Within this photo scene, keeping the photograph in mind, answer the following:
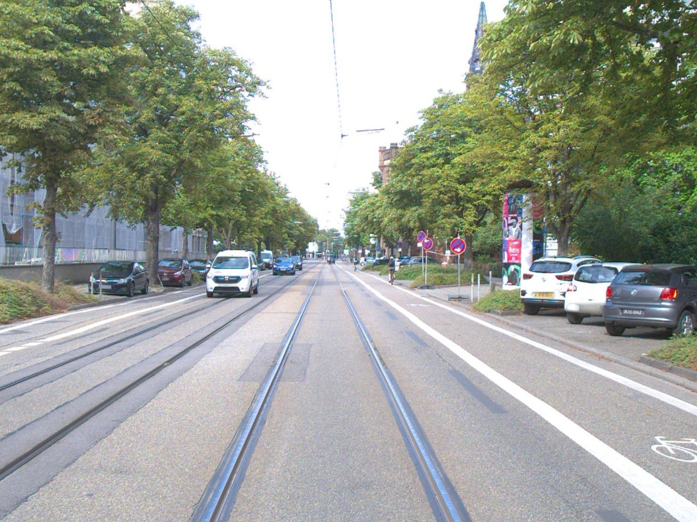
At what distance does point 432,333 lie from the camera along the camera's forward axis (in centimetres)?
1618

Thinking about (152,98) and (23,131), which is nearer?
(23,131)

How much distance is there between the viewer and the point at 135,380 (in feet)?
31.1

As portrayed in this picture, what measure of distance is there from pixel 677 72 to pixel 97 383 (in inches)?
555

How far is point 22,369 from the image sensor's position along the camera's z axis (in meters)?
10.4

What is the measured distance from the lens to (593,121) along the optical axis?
27.4 meters

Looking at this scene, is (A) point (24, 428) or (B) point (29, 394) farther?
(B) point (29, 394)

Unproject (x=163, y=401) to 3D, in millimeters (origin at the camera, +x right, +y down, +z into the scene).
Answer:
(-1935, 1401, 8040)

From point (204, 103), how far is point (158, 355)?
24803 mm

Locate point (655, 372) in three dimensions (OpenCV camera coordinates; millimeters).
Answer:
(4430, 1537, 11216)

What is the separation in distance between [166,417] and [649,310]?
35.6ft

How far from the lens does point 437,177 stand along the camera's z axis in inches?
1675

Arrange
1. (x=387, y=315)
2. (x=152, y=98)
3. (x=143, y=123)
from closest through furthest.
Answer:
(x=387, y=315)
(x=143, y=123)
(x=152, y=98)

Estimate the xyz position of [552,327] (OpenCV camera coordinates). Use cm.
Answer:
(480, 149, 1827)

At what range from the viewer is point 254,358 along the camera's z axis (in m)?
11.6

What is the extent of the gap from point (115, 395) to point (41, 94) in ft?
54.8

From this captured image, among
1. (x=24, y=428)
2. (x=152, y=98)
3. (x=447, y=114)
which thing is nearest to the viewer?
(x=24, y=428)

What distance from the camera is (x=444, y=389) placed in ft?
29.8

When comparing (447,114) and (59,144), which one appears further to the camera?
(447,114)

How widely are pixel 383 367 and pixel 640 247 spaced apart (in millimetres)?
21481

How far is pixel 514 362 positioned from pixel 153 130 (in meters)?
26.2

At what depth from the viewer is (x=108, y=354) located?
11.9 m

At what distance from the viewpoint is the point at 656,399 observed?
885cm
